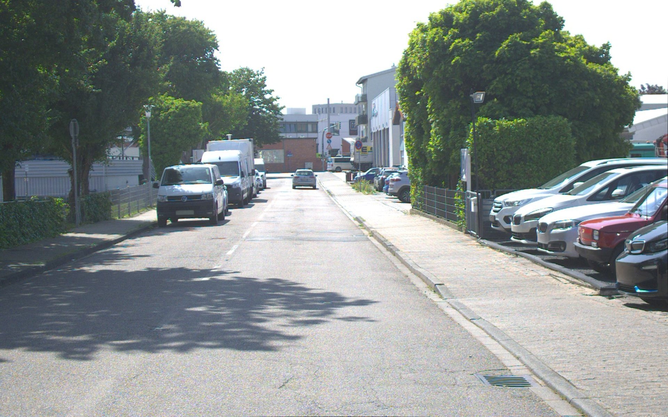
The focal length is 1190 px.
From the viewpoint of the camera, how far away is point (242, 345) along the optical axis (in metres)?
11.2

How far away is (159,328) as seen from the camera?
1255 cm

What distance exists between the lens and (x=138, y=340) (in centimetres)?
1179

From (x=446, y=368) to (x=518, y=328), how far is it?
257cm

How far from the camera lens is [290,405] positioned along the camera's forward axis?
828 cm

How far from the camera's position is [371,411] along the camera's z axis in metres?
8.18

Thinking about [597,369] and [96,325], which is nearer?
[597,369]

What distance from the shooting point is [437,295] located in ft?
54.3

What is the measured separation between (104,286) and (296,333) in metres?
6.34

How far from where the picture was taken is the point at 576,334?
11710 mm

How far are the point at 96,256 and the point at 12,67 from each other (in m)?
4.88

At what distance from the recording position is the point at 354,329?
12.5 m

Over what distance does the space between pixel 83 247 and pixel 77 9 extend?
21.7 ft

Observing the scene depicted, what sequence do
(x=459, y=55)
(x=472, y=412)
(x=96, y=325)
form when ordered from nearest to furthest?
(x=472, y=412) → (x=96, y=325) → (x=459, y=55)

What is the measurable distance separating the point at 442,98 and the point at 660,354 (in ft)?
77.4

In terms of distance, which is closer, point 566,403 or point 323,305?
point 566,403

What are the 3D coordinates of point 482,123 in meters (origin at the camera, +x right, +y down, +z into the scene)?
(3.68, -1.94, 29.03)

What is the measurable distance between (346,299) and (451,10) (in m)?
17.5

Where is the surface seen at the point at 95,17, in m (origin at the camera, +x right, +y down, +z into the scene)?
(-4.25, -3.33, 21.38)

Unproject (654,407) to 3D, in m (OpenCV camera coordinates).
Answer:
(2.21, 1.38, 8.16)

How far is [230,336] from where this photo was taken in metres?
11.8

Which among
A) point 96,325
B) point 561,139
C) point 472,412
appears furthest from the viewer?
point 561,139

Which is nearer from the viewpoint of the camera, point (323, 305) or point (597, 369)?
point (597, 369)
